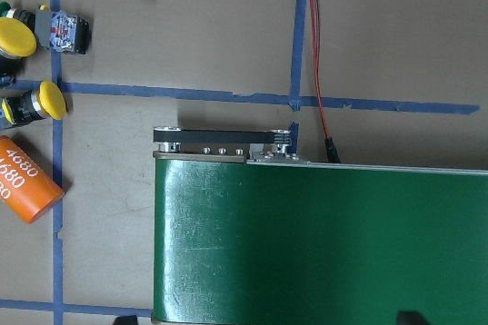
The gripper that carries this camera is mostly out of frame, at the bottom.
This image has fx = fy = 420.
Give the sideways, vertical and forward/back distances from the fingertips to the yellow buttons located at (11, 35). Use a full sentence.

From the current fingertip position, the yellow buttons located at (11, 35) are reached by moving 20.6 centimetres to the left, 15.1 centimetres up and 22.3 centimetres forward.

